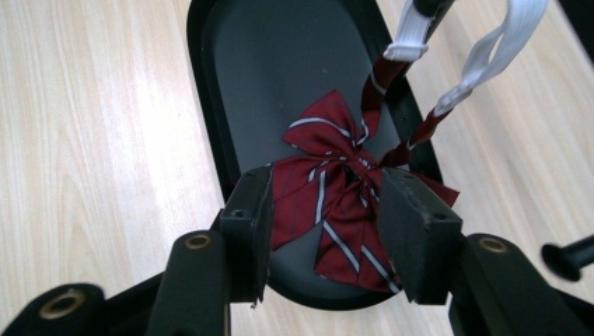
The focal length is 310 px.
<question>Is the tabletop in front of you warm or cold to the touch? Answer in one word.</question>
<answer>Unknown</answer>
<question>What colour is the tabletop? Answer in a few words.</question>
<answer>Light beige, wood-like</answer>
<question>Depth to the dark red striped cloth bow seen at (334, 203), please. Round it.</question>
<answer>The depth is 0.24 m.</answer>
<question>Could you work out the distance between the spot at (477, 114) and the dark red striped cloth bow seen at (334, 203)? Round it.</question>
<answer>Straight line: 0.15 m.</answer>
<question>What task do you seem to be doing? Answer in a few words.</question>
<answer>Handling a bow on a tray</answer>
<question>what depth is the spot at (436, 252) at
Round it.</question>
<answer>About 0.07 m from the camera.</answer>
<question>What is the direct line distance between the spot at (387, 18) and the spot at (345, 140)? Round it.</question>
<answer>0.13 m</answer>
